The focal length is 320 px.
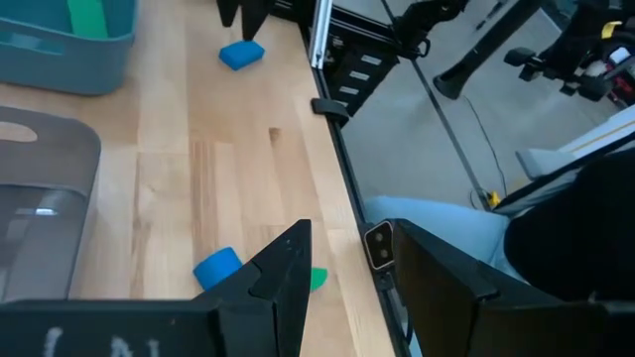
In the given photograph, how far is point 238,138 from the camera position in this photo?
372 millimetres

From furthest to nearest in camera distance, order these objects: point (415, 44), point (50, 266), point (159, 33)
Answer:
point (415, 44) > point (159, 33) > point (50, 266)

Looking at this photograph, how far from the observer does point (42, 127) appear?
213 mm

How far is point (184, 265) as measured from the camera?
10.84 inches

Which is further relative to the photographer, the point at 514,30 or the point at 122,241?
the point at 514,30

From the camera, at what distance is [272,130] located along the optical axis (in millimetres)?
403

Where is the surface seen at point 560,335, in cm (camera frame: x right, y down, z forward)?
(3.0, 1.9, 3.9)

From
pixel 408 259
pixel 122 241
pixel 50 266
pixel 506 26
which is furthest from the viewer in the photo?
pixel 506 26

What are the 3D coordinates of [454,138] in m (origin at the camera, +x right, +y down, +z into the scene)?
(0.916, -0.294, 2.177)

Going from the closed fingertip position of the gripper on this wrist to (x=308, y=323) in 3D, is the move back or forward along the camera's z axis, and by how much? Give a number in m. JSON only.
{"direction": "forward", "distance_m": 0.188}

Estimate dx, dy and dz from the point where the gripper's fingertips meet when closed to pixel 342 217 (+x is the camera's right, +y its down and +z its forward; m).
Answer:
(0.017, 0.024, 0.272)

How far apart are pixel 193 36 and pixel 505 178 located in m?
2.299

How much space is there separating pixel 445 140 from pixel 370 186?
2.795ft

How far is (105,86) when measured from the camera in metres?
0.308

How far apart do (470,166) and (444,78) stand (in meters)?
0.787

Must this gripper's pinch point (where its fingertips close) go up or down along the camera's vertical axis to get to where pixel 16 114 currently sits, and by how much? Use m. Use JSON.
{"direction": "up", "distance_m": 0.062}

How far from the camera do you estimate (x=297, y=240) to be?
8.6 centimetres

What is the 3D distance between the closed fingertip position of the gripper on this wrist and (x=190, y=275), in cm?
21.2

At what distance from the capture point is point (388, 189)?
5.285 ft

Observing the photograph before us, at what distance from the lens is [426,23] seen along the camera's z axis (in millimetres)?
611

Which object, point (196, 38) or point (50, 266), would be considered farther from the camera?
point (196, 38)

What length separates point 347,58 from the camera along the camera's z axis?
633 mm

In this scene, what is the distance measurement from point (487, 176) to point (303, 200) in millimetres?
2073

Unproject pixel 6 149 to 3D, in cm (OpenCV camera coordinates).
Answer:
(-21.9, -2.3, 22.3)

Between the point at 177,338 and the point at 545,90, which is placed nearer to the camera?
the point at 177,338

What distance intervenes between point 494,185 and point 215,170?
215.9 cm

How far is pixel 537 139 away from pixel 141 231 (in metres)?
3.293
